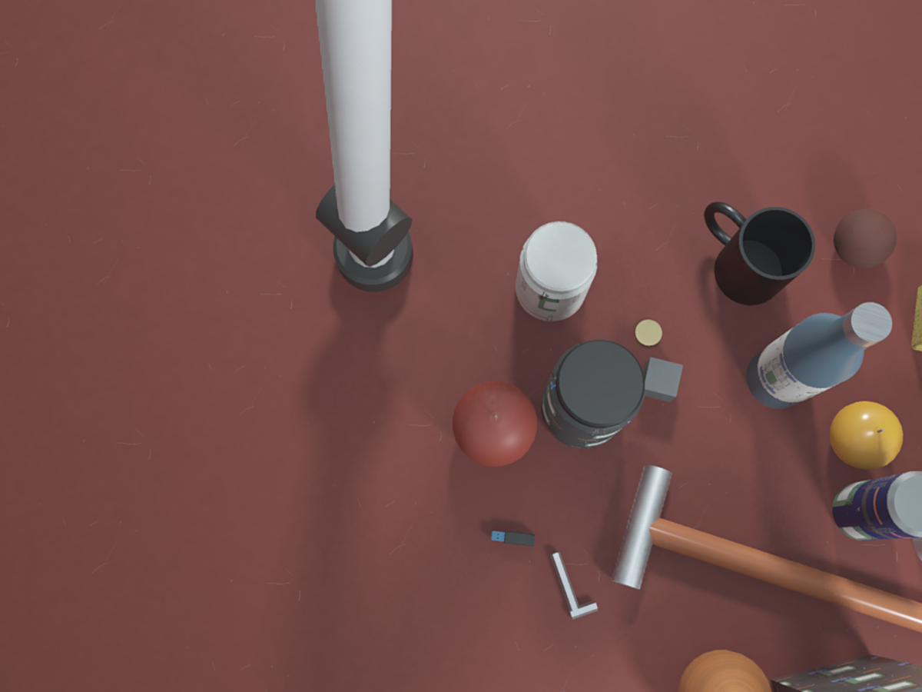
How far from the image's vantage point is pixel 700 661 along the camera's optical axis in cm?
87.1

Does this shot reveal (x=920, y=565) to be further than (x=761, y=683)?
Yes

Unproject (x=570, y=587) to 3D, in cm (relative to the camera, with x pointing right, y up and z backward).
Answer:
(10.0, -22.1, -92.3)

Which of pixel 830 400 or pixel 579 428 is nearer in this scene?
pixel 579 428

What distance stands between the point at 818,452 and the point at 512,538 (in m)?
0.302

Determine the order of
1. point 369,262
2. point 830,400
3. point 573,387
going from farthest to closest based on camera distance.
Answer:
point 830,400 → point 369,262 → point 573,387

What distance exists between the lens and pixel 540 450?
95.7 centimetres

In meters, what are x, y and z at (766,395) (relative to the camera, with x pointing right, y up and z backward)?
(0.284, -0.046, -0.938)

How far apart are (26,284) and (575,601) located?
0.614 meters

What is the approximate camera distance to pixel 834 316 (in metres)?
0.816

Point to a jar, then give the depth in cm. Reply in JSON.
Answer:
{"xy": [555, 271], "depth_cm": 88.0}

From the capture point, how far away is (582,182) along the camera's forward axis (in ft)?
3.323

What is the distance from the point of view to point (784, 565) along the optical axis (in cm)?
91.0

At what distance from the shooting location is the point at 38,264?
0.998 meters

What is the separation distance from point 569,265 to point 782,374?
20.6 cm

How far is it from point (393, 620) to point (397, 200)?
406mm

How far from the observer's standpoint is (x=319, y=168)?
1.018m

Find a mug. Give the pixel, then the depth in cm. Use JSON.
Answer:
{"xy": [764, 247], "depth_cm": 99.3}

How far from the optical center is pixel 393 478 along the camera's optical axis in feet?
3.123
